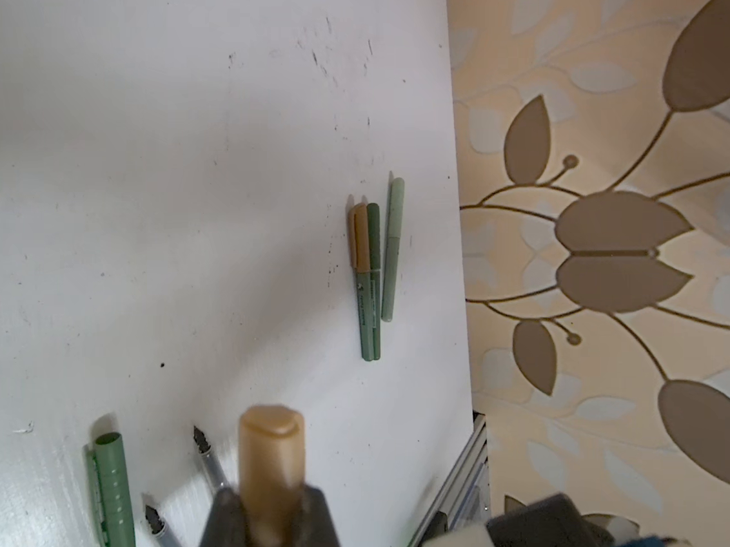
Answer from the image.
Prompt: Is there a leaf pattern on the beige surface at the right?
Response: Yes, there is.

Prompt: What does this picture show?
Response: A gripper holds a tan object over a white surface with pens and pen parts on it, next to a beige area with a brown plant pattern.

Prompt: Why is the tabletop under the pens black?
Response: The tabletop is actually white, not black.

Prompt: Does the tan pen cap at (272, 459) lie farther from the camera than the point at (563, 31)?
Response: No

